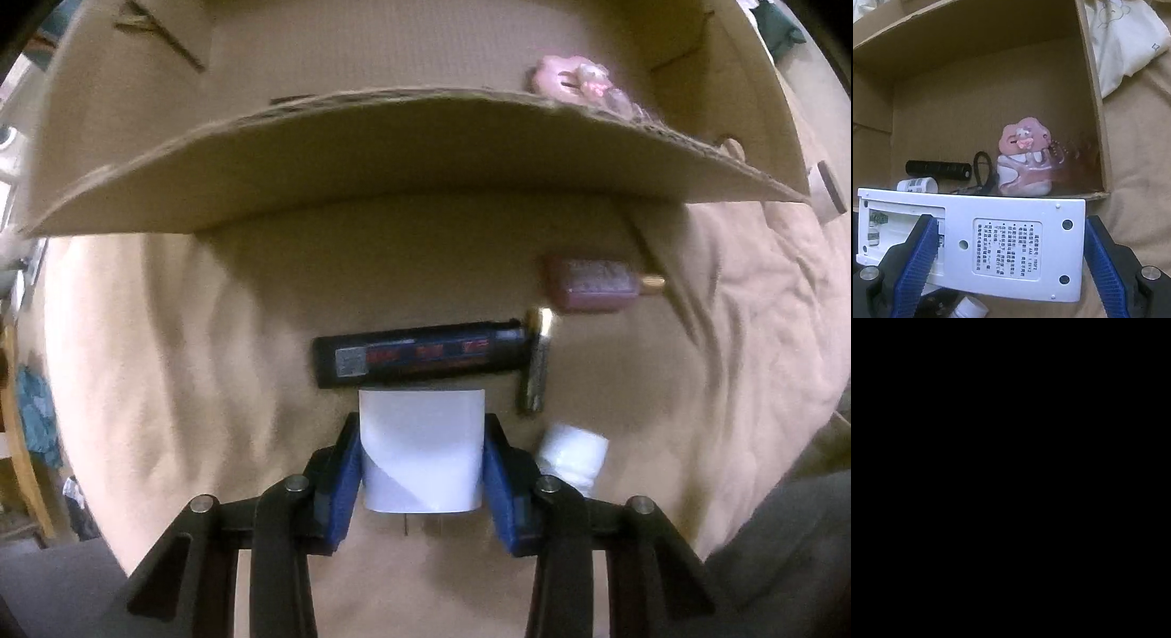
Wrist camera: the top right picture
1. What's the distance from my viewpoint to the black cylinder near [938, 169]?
around 12.0 inches
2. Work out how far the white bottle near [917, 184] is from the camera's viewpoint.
around 11.8 inches
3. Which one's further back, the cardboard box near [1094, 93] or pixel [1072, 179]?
pixel [1072, 179]
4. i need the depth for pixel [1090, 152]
around 9.9 inches
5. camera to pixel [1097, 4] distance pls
around 11.4 inches
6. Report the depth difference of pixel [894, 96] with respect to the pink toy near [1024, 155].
around 3.9 inches
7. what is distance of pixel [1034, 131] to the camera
around 10.6 inches
